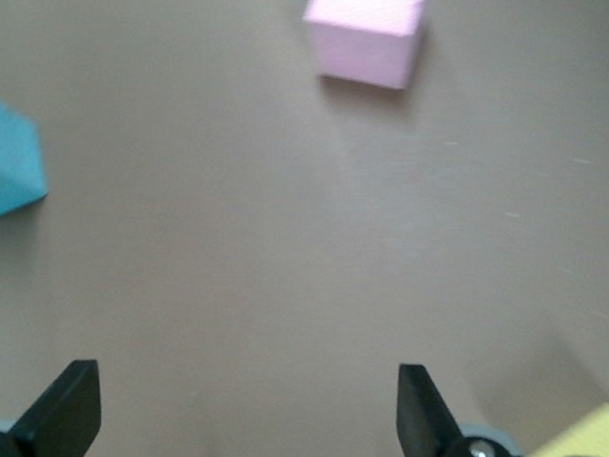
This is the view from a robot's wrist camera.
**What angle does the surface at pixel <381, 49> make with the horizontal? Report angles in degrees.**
Around 89°

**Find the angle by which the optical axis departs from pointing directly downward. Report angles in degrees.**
Around 15°

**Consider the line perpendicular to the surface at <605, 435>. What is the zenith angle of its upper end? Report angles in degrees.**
Around 83°

